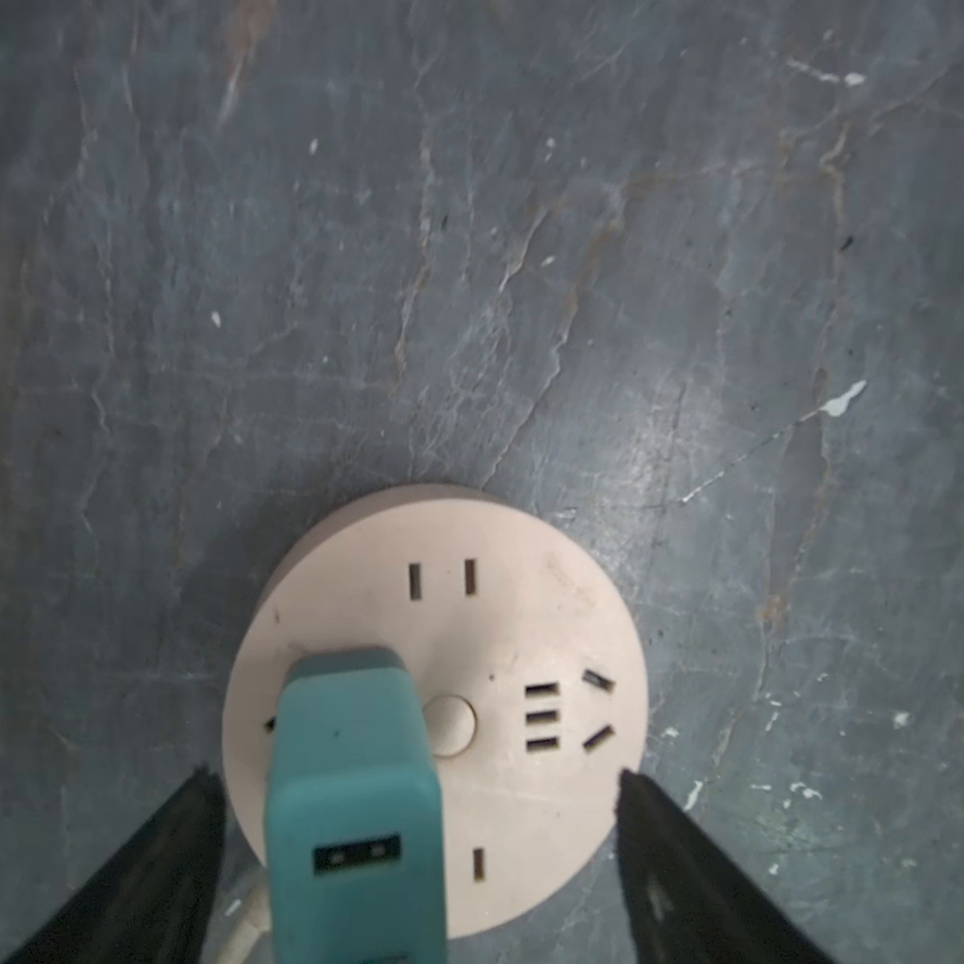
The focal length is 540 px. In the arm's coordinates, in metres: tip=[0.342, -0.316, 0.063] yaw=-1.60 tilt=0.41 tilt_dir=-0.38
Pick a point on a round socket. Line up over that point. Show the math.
Round socket: at (532, 635)
Going straight down, the gripper lands at: (416, 801)
Error right in the picture ≈ 0.032 m
Error up in the picture ≈ 0.016 m
Picture right, in the arm's axes = (cos(yaw), sin(yaw)) = (cos(-1.60), sin(-1.60)) = (-0.029, -1.000)
Picture up, in the arm's axes = (-sin(yaw), cos(yaw)) = (1.000, -0.029)
Move = error right × picture right + error up × picture up = 0.032 × (-0.029, -1.000) + 0.016 × (1.000, -0.029) = (0.015, -0.032) m
Goal = tip + move = (0.342, -0.316) + (0.015, -0.032) = (0.357, -0.348) m
Length of the move = √(0.015² + (-0.032)²) = 0.035 m
Lined up already (within 0.02 m)? 0.035 ≥ 0.02, so no
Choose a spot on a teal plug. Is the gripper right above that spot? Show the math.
Teal plug: at (353, 776)
Going straight down, the gripper lands at: (416, 801)
Error right in the picture ≈ -0.010 m
Error up in the picture ≈ 0.013 m
Picture right, in the arm's axes = (cos(yaw), sin(yaw)) = (cos(-1.60), sin(-1.60)) = (-0.029, -1.000)
Picture up, in the arm's axes = (-sin(yaw), cos(yaw)) = (1.000, -0.029)
Move = error right × picture right + error up × picture up = -0.010 × (-0.029, -1.000) + 0.013 × (1.000, -0.029) = (0.013, 0.010) m
Goal = tip + move = (0.342, -0.316) + (0.013, 0.010) = (0.355, -0.306) m
Length of the move = √(0.013² + 0.010²) = 0.016 m
Lined up (within 0.02 m)? 0.016 < 0.02, so yes
